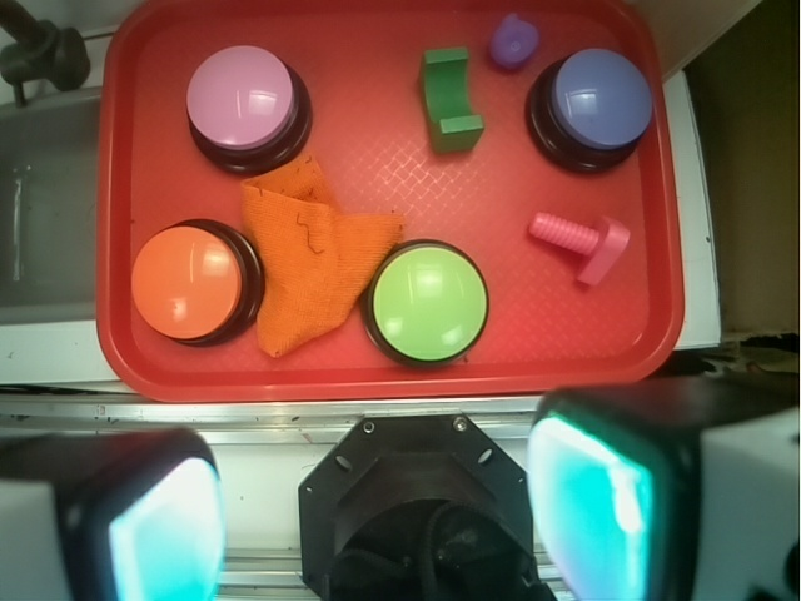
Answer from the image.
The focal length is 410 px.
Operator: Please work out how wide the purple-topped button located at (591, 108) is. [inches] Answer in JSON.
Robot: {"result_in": 2.8}
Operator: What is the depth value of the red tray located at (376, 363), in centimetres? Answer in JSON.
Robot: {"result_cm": 29.0}
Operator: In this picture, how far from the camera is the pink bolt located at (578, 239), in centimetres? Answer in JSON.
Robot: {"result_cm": 27.7}
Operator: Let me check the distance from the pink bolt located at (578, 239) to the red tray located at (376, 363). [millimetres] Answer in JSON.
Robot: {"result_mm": 163}
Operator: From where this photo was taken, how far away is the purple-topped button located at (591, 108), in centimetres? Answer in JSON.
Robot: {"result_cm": 26.6}
